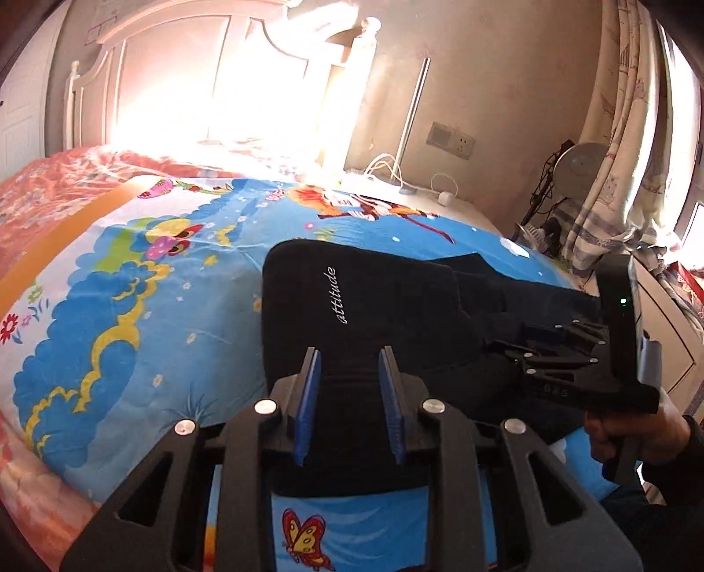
Operator: Compare point [563, 163] with point [332, 281]: which one is closer to the camera?
Robot: Point [332, 281] is closer.
Operator: In this picture, how far from the camera is point [162, 211]?
Robot: It's 37.4 centimetres away.
Operator: In this picture, how far from the camera is point [206, 291]?
Robot: Looks like 26.0 centimetres.
Operator: Need depth of point [182, 252] from the camera.
Robot: 30.5 centimetres from the camera.
Operator: What distance separates point [182, 252] from point [162, 211]?
Robot: About 15.2 centimetres, straight-line.
Operator: Camera-to-point [473, 78] range?
Robot: The camera is 67.5 centimetres from point [473, 78].
